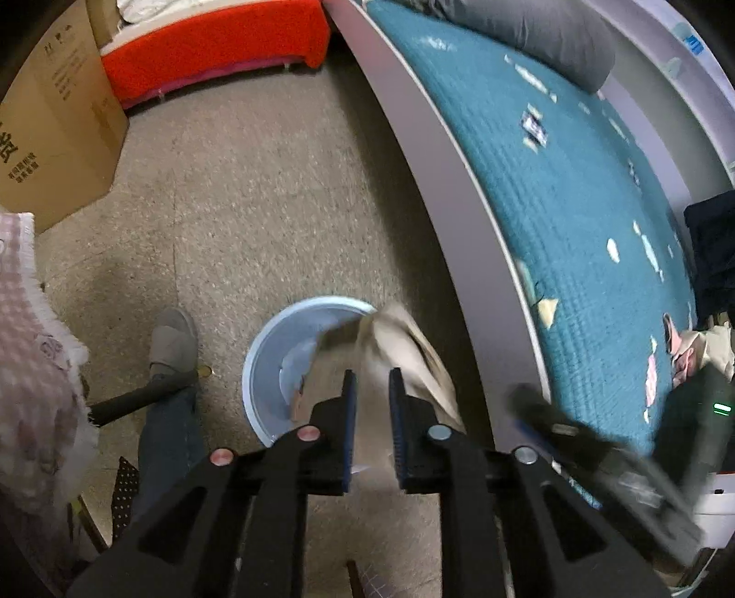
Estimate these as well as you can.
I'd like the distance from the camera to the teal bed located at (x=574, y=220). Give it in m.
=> About 0.314 meters.
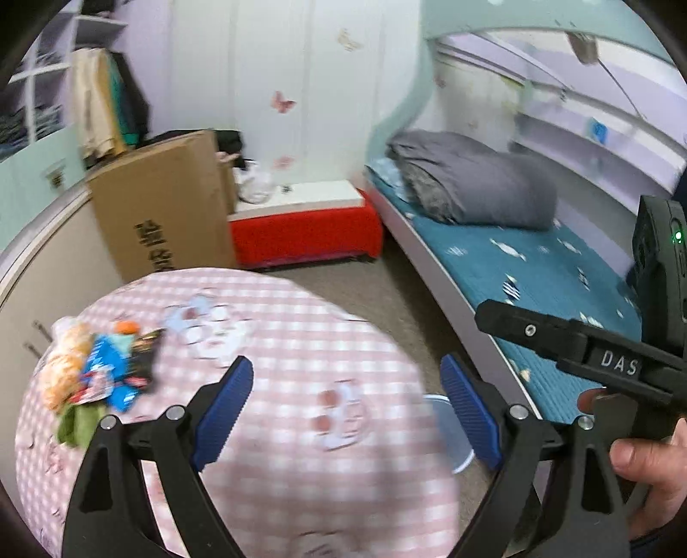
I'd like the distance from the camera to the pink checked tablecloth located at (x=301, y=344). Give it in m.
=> About 0.261 meters.
